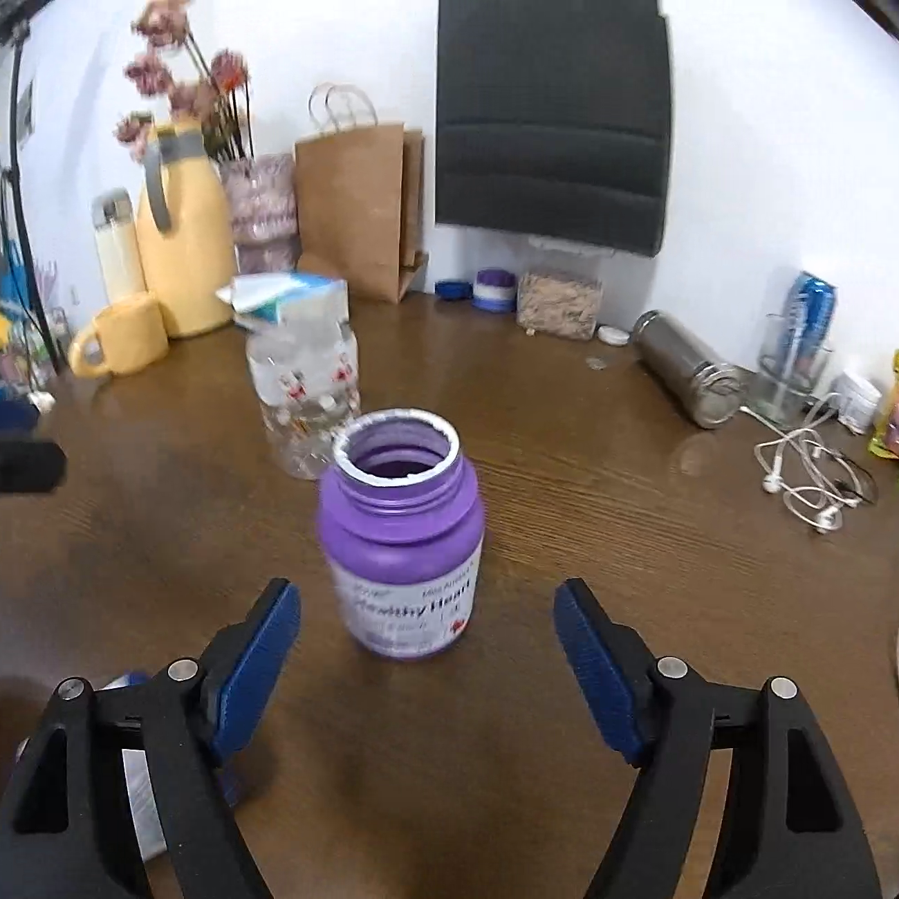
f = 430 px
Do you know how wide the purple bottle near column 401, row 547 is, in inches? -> About 2.3 inches, judging by the image.
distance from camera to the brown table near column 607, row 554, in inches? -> Estimated at 9.0 inches.
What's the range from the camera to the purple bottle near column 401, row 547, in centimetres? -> Somewhere near 13.5 centimetres.
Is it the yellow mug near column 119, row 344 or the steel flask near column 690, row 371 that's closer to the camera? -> The steel flask, by the look of it.
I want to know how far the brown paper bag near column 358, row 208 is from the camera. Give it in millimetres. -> About 507 millimetres from the camera.
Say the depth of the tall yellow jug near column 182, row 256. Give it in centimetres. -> That's 43.1 centimetres.
